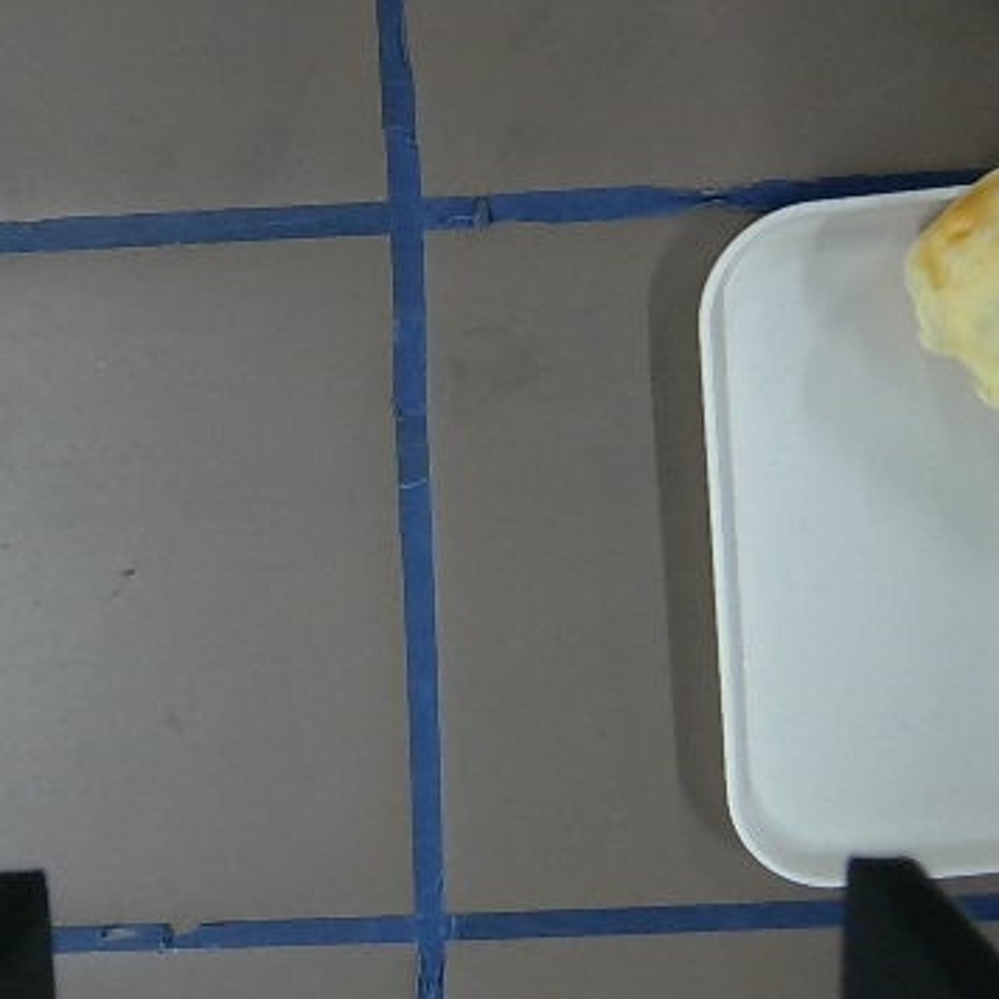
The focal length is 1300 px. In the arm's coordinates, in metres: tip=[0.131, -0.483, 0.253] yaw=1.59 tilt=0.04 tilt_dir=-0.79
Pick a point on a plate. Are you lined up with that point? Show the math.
Plate: pixel (975, 660)
Where the gripper would land: (408, 504)
Offset right in the image: about 0.182 m
Offset up in the image: about -0.055 m
Image right, in the arm's axes = (cos(yaw), sin(yaw)) = (cos(1.59), sin(1.59)) = (-0.019, 1.000)
Image up, in the arm's axes = (-sin(yaw), cos(yaw)) = (-1.000, -0.019)
Move = offset right * image right + offset up * image up = 0.182 * (-0.019, 1.000) + (-0.055) * (-1.000, -0.019) = (0.052, 0.183) m
Goal = tip + move = (0.131, -0.483) + (0.052, 0.183) = (0.183, -0.300) m
Distance to move = sqrt(0.052^2 + 0.183^2) = 0.190 m
Lined up (within 0.02 m)? 0.190 >= 0.02, so no
